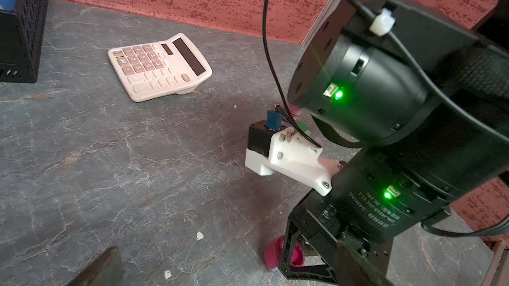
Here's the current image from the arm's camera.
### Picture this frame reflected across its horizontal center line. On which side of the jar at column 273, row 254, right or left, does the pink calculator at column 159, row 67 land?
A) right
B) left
B

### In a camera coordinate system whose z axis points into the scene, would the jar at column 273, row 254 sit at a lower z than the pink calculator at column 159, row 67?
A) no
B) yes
B

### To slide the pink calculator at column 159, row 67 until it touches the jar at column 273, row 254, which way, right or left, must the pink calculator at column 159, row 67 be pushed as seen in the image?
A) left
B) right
B

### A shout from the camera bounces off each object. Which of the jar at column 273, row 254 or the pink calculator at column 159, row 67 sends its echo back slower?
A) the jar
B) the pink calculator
B

